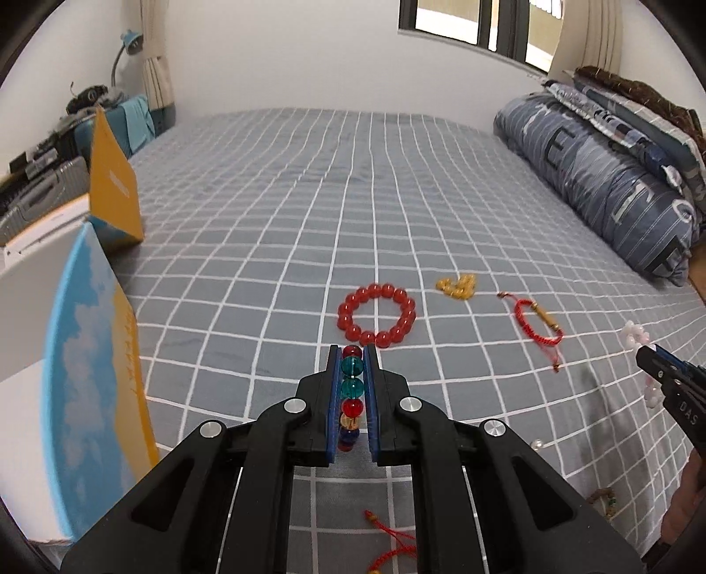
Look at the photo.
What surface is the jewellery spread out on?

A grey bed cover with a white grid pattern

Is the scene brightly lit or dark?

The scene is fairly bright, with light coming in from a window at the top.

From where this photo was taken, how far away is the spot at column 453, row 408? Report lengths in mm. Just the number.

181

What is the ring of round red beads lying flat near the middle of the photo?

It looks like a red beaded bracelet.

